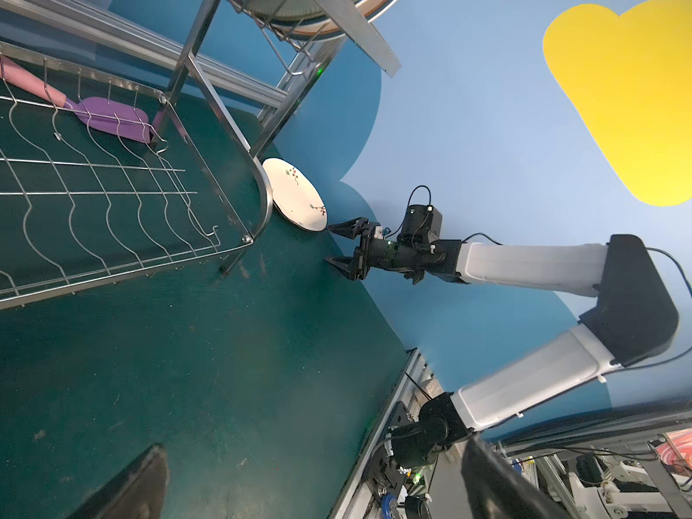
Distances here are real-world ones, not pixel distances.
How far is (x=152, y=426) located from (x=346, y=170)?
670 mm

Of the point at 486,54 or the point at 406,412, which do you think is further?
the point at 486,54

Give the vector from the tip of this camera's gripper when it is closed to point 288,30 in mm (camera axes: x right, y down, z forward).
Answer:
(-37, -231, 159)

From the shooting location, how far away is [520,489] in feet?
0.228

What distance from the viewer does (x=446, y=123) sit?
682mm

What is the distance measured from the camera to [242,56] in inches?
23.87

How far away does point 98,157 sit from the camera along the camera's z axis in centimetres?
36.0

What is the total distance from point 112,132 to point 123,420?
0.359m

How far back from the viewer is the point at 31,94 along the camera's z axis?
333mm

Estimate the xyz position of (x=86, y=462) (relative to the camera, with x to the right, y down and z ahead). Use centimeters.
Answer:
(-22.0, 16.0, 20.8)

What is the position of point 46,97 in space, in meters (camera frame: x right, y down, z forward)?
(-0.372, -0.189, 0.339)

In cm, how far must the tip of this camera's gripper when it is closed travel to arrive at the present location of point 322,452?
36.6

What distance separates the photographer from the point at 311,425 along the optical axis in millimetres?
404

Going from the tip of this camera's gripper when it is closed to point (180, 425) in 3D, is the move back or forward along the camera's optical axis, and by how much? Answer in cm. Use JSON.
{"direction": "forward", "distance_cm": 18.7}

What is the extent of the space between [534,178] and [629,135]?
5.44 inches

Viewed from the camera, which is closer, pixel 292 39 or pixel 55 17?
pixel 292 39

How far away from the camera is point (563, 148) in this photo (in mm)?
622

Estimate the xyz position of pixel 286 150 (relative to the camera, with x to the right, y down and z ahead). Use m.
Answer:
(-0.175, -0.285, 0.837)

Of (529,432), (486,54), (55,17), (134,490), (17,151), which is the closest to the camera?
(134,490)

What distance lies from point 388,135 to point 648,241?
0.529 meters

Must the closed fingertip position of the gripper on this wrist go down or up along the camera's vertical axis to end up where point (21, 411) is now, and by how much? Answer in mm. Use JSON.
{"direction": "down", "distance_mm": 53}

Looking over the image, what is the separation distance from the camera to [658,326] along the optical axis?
1.069 ft

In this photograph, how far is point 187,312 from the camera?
13.64 inches

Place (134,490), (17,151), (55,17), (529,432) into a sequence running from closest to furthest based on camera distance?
(134,490) < (17,151) < (55,17) < (529,432)

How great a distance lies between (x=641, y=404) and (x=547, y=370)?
1.471ft

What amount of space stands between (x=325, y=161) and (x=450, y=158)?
12.17 inches

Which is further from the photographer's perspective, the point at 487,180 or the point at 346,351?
the point at 487,180
